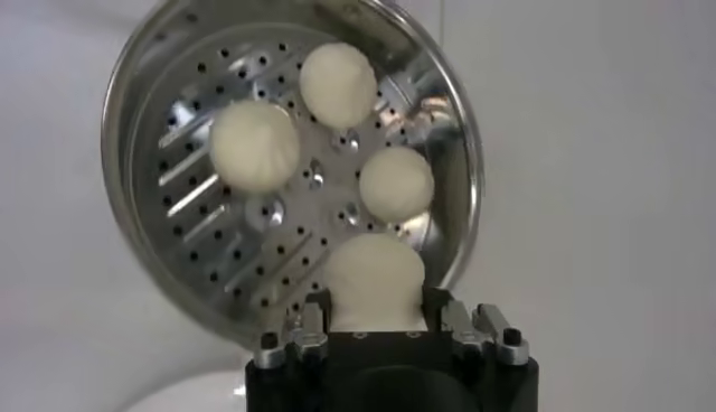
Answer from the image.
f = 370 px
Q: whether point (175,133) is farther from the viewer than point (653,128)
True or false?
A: False.
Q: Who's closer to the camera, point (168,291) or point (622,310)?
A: The closer one is point (168,291).
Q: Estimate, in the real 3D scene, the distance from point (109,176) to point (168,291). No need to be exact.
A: Around 76 mm, point to point.
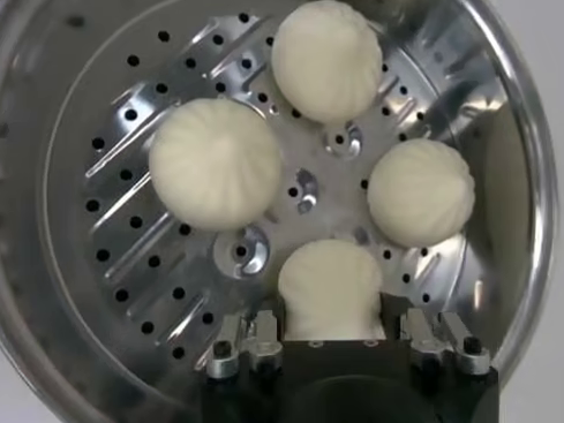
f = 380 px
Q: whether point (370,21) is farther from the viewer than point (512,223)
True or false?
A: True.
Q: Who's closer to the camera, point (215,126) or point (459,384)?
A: The closer one is point (459,384).
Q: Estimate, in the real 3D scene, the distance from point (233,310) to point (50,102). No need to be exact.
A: Around 151 mm, point to point.
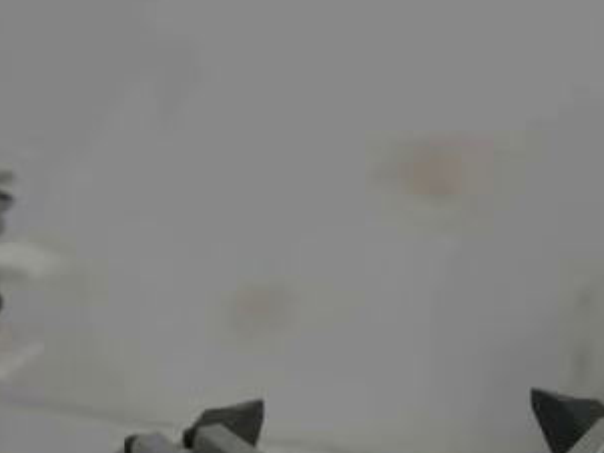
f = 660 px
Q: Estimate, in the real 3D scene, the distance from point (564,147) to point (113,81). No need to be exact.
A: Around 476 mm, point to point.
